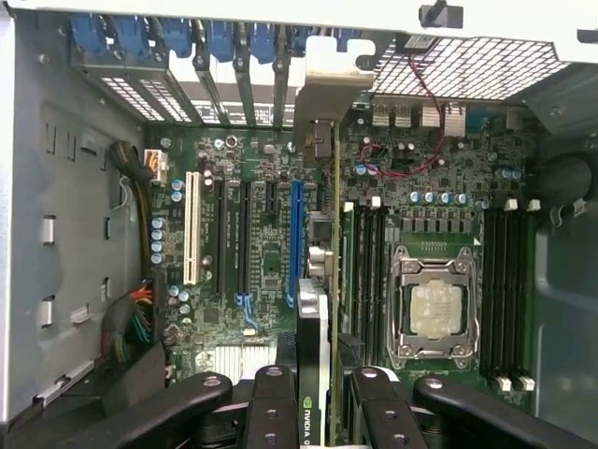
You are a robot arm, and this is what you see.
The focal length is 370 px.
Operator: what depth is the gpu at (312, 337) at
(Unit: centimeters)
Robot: 13.1
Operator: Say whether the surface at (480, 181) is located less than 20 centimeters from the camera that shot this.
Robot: No.
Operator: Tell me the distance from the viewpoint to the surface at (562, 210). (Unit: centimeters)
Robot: 28.8
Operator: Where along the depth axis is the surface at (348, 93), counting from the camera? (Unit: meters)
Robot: 0.124
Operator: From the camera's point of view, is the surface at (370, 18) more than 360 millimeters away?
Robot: No.
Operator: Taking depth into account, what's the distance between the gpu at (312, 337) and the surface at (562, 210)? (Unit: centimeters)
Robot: 26.3
